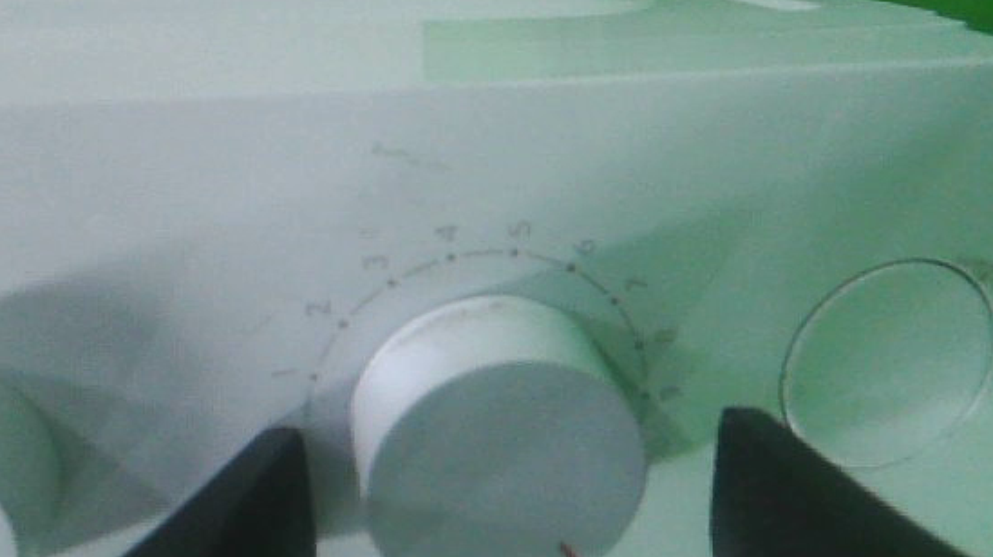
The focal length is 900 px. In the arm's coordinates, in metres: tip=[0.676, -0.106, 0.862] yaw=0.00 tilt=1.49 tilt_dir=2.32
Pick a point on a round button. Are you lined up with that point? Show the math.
Round button: pixel (892, 362)
Going straight down, the gripper lands at: (490, 486)
Offset right in the picture ≈ 0.002 m
Offset up in the picture ≈ 0.019 m
Picture right, in the arm's axes = (cos(yaw), sin(yaw)) = (cos(0.00), sin(0.00)) = (1.000, 0.000)
Picture up, in the arm's axes = (-sin(yaw), cos(yaw)) = (0.000, 1.000)
Move = offset right × picture right + offset up × picture up = 0.002 × (1.000, 0.000) + 0.019 × (0.000, 1.000) = (0.002, 0.019) m
New position = tip + move = (0.676, -0.106) + (0.002, 0.019) = (0.678, -0.087) m
Distance to move = √(0.002² + 0.019²) = 0.019 m
Lined up (within 0.02 m)? 0.019 < 0.02, so yes
